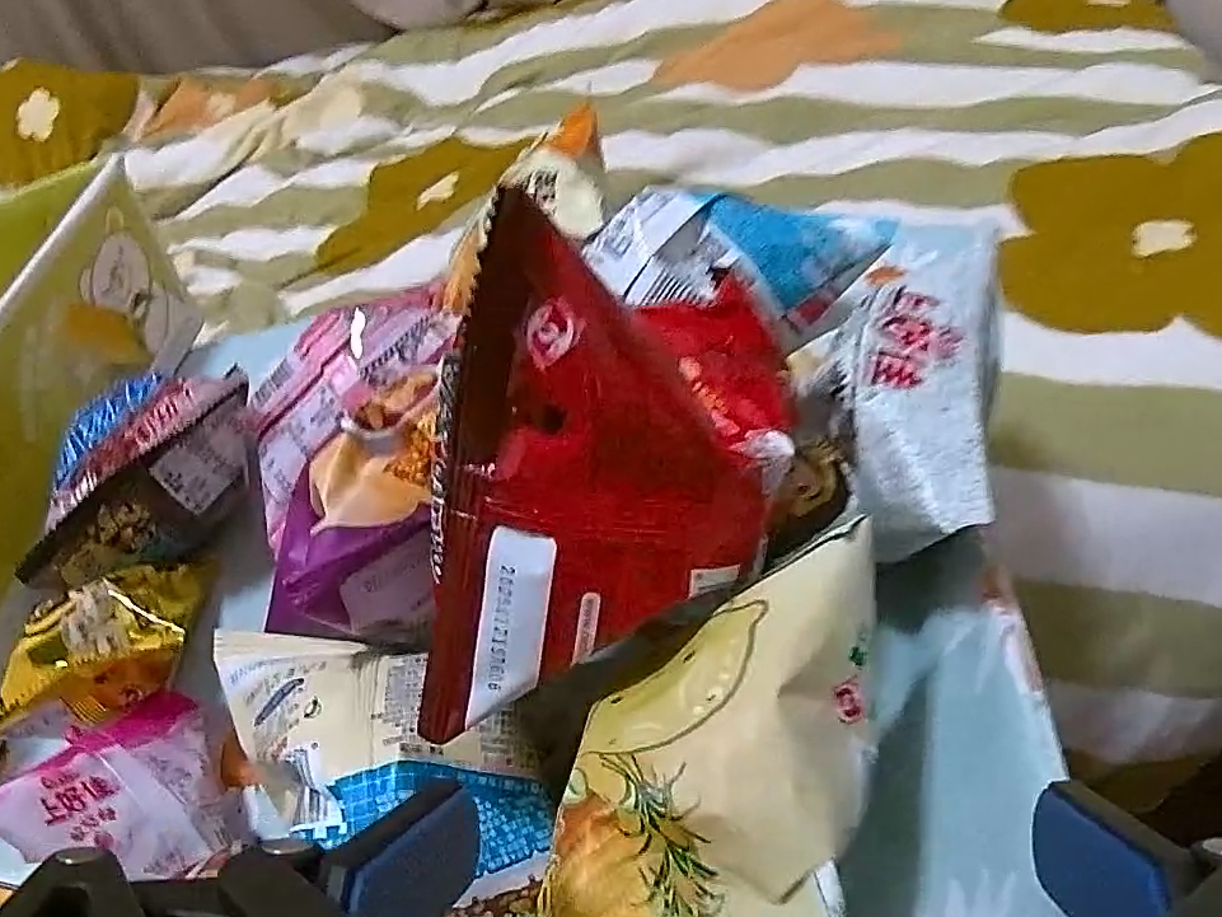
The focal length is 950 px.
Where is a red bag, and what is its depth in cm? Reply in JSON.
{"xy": [591, 500], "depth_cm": 19.5}
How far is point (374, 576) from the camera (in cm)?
24.4
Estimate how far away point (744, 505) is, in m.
0.217
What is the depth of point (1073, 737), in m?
0.639
